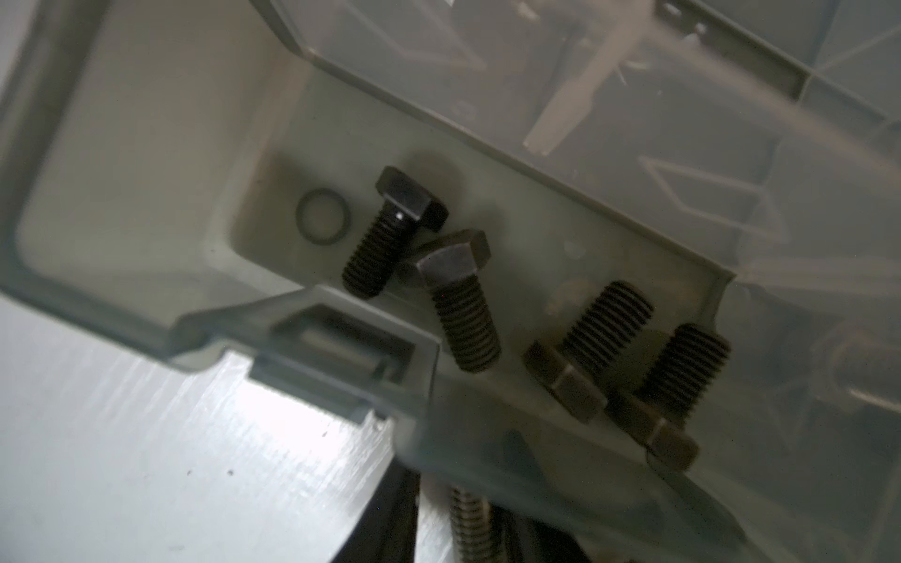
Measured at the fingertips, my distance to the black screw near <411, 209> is 2.7 inches.
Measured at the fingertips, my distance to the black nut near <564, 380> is 1.6 inches.
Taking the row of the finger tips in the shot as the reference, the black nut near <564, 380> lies above it.
